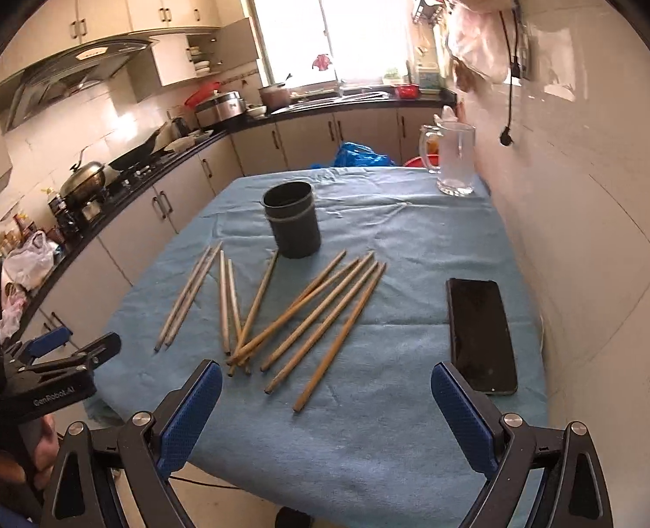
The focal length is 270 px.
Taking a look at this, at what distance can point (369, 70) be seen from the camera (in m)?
1.628

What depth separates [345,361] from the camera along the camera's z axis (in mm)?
280

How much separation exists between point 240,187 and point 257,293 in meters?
0.465

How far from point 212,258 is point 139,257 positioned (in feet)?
2.822

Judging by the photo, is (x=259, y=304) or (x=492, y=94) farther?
(x=492, y=94)

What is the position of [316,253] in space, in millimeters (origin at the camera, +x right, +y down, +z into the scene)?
(-14, -17, 438)

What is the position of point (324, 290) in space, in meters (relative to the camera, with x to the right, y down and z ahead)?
(-0.001, 0.037, 0.370)

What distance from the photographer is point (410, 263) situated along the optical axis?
0.383 metres

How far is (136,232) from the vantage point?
3.292 feet

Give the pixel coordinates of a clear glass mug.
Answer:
(456, 158)

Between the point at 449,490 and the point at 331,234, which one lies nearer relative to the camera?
the point at 449,490

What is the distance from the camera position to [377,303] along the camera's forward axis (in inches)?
13.33

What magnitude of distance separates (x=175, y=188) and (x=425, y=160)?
4.045 ft

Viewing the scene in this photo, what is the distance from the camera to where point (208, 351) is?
320 millimetres

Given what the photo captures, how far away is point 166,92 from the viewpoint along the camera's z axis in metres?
1.512

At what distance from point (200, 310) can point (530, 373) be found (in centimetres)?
46.0

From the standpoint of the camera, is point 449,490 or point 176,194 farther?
point 176,194

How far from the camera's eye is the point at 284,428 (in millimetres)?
228
